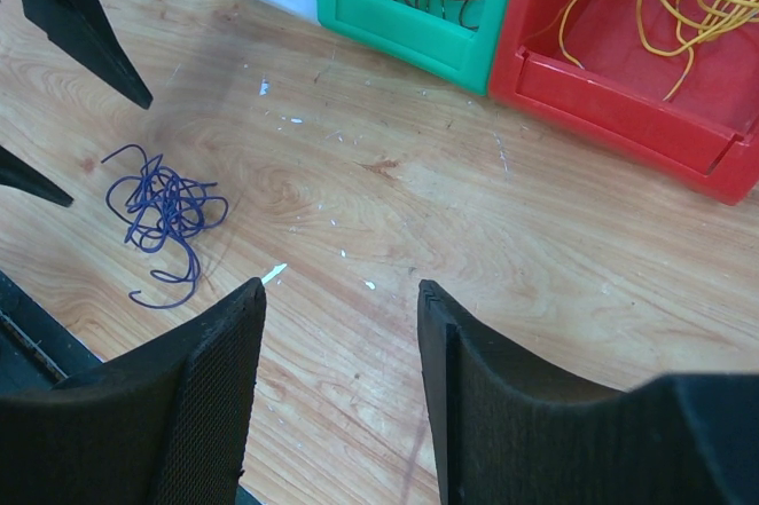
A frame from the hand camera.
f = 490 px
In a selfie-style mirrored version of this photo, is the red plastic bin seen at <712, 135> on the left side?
yes
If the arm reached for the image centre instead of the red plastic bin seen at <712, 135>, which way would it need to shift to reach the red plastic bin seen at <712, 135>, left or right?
right
